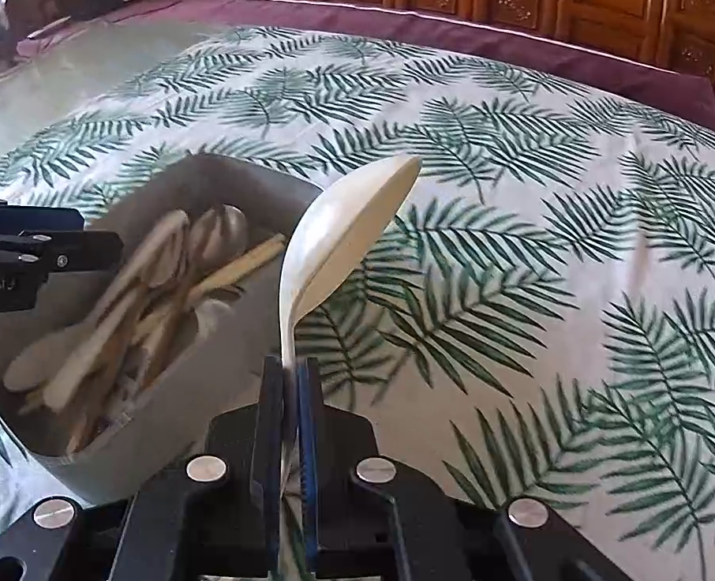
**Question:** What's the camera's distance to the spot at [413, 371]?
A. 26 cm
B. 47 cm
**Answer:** A.

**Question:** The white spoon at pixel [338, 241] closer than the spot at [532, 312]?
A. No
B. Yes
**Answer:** B.

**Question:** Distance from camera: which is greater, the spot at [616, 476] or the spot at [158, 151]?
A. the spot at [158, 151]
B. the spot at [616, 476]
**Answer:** A.

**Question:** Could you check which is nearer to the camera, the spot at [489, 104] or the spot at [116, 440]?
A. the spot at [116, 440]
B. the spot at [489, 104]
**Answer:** A.

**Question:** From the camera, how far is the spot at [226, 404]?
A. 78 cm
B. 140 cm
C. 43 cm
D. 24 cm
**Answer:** D.

